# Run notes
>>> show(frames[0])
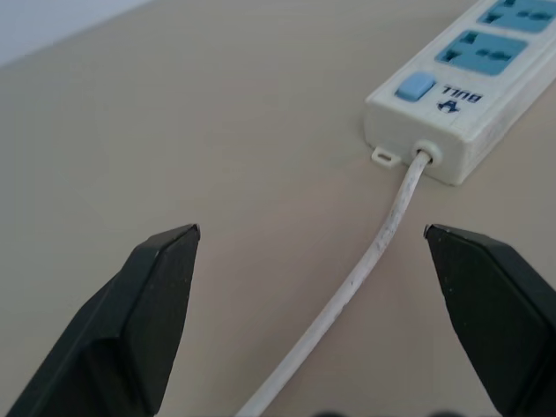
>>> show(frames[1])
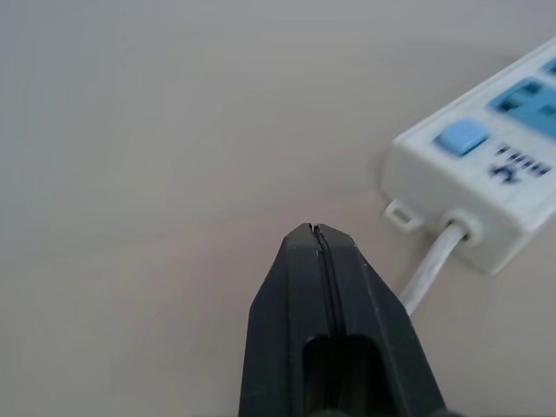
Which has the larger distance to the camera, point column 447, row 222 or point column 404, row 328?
point column 447, row 222
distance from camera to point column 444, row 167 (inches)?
4.8 inches
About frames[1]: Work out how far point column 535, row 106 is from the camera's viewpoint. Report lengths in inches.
5.6 inches
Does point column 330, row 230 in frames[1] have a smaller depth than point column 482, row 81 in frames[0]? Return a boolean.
true
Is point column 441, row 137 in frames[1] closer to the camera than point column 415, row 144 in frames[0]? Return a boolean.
true
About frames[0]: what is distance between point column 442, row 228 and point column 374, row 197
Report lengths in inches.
3.5 inches
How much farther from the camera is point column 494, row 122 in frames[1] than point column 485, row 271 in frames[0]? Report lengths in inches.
2.5 inches
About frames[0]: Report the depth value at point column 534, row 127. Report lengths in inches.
7.4 inches
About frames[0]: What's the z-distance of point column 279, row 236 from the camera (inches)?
6.9 inches
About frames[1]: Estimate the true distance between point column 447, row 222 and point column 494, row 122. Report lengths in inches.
1.8 inches
